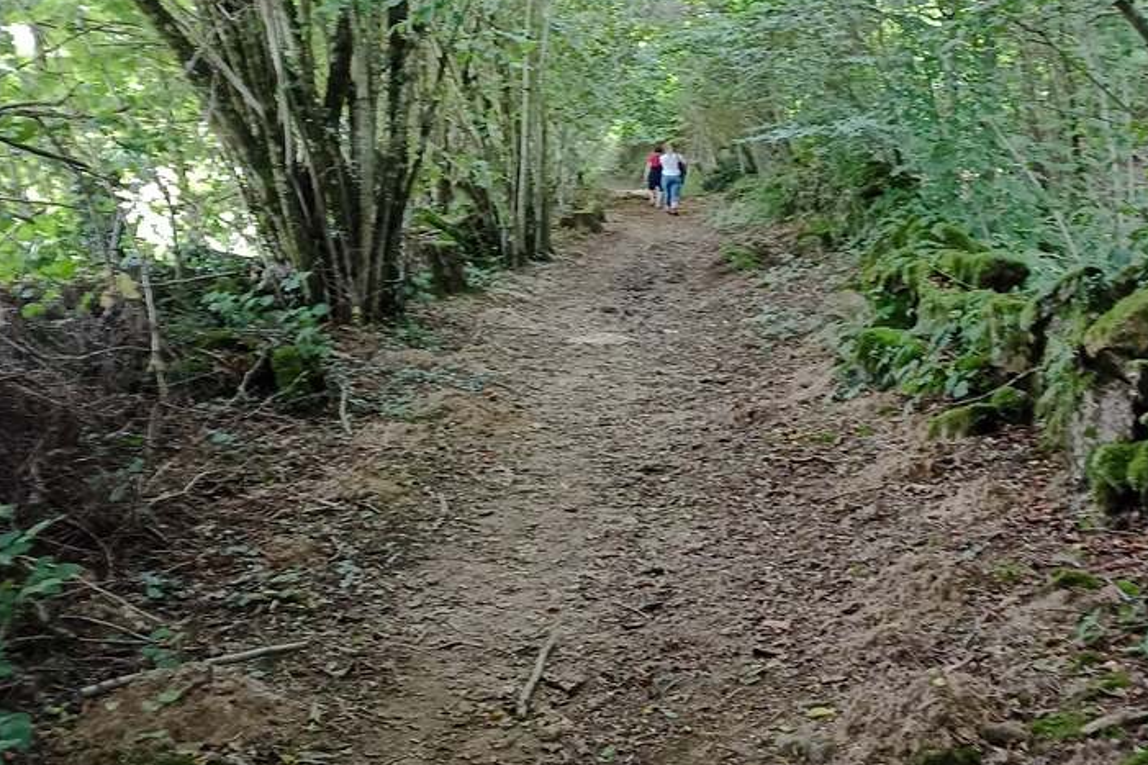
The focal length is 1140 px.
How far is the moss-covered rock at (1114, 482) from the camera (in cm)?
528.1
